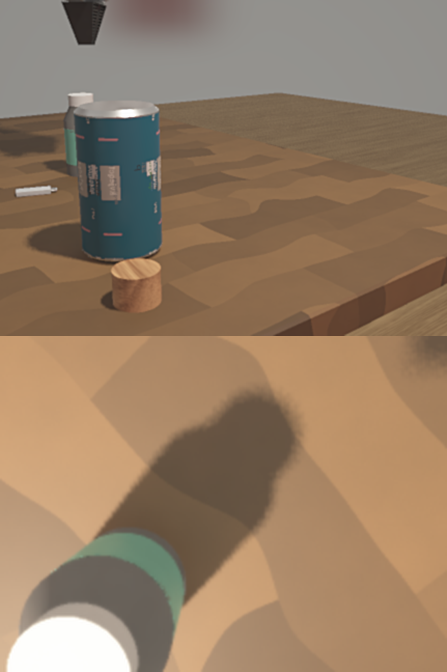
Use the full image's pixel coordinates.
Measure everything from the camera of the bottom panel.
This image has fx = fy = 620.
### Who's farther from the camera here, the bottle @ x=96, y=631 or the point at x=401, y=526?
The point at x=401, y=526

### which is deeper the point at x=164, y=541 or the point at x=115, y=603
The point at x=164, y=541

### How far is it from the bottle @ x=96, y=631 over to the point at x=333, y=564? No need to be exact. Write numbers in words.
Twelve centimetres

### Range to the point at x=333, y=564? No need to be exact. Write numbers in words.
Twenty-four centimetres

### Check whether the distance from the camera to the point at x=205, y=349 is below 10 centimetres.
No

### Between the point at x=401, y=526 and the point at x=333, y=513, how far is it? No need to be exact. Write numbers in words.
Three centimetres

